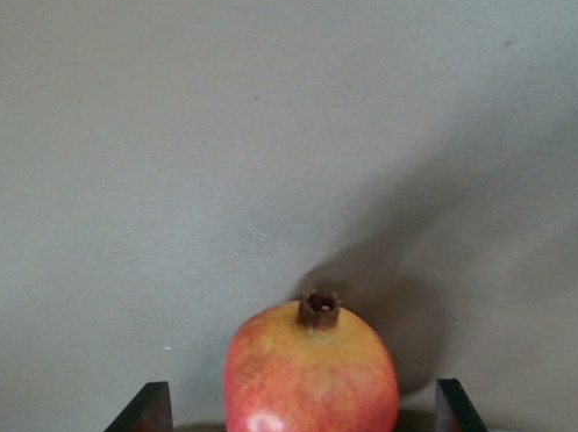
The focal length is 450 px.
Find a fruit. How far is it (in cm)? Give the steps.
Position in the image: (309, 375)
Endpoints: (227, 427), (394, 368)
Size in the image = √((394 − 227)² + (427 − 368)²) = 177 px
Physical size ≈ 7.1 cm
Depth = focal length × physical size / size in the image = 450 × 7.1 / 177 = 18.1 cm
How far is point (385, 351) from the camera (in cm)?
19.0
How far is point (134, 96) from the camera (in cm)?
21.9
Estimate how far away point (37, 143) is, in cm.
23.8
